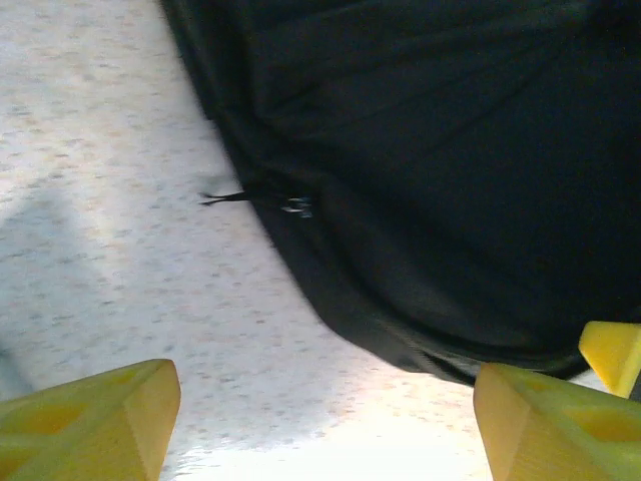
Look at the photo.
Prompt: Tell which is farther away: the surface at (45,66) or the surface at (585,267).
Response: The surface at (585,267)

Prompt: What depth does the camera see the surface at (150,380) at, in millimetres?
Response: 81 millimetres

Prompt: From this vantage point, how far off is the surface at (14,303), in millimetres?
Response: 205 millimetres

